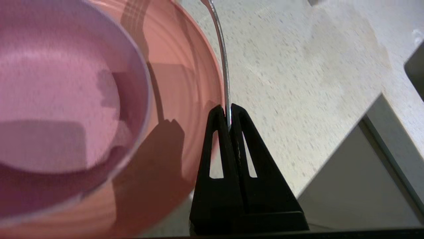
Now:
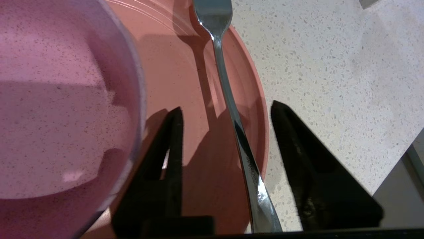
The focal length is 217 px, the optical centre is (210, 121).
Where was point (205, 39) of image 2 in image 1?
moved
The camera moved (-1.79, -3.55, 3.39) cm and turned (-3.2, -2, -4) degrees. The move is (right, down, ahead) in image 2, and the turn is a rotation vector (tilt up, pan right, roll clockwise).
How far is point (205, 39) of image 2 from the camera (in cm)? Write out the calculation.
In image 1: it moved, so can't triangulate
Depth by eye ≈ 15.5 cm
